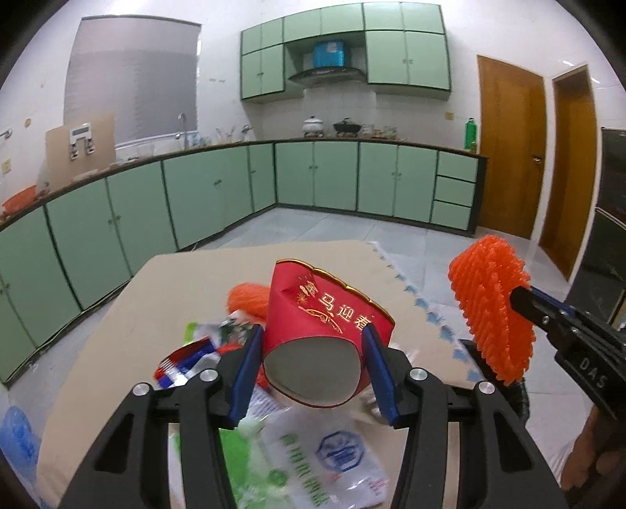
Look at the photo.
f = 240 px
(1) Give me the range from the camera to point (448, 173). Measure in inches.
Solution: It's roughly 68.6 in from the lens.
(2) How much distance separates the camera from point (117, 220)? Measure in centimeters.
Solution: 108.7 cm, roughly.
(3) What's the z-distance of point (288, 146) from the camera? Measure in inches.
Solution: Approximately 89.6 in.
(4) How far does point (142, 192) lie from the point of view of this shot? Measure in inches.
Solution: Point (142, 192) sits about 47.6 in away.
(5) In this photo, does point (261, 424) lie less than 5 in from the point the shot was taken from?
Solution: No
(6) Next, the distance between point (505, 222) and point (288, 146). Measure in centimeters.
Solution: Straight line: 257.6 cm.
